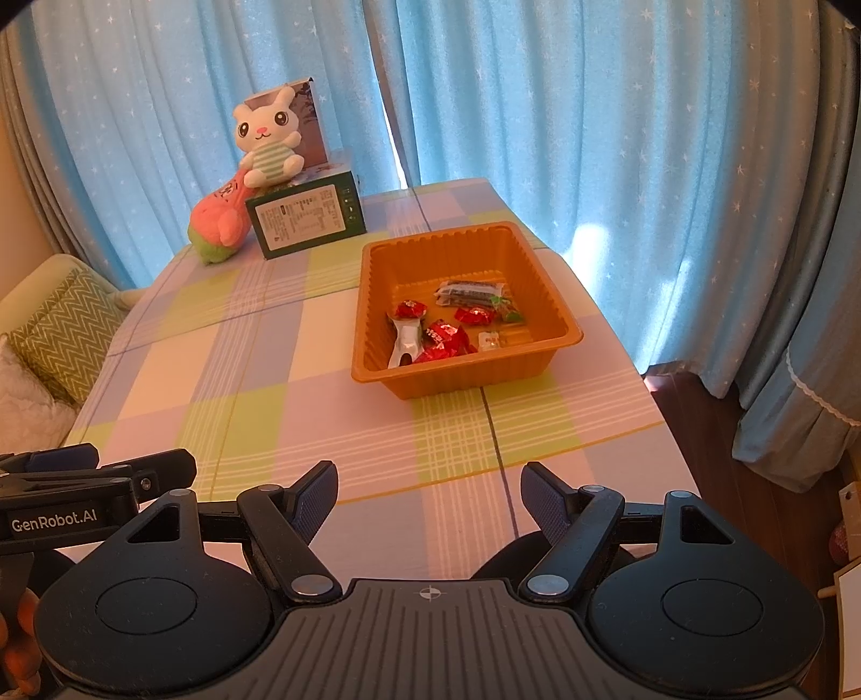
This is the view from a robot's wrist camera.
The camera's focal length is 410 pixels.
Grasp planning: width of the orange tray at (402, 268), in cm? The orange tray at (402, 268) is approximately 21.4 cm in width.
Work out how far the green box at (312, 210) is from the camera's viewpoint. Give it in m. The distance from the camera to the green box at (312, 210) is 0.661 m.
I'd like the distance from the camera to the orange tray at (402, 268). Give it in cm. The estimated depth of the orange tray at (402, 268) from the camera is 55.2 cm.
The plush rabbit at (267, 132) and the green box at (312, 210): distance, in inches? As the crow flies, the plush rabbit at (267, 132) to the green box at (312, 210) is 6.8 in.
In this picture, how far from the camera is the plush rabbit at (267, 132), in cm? The plush rabbit at (267, 132) is at a depth of 58.0 cm.
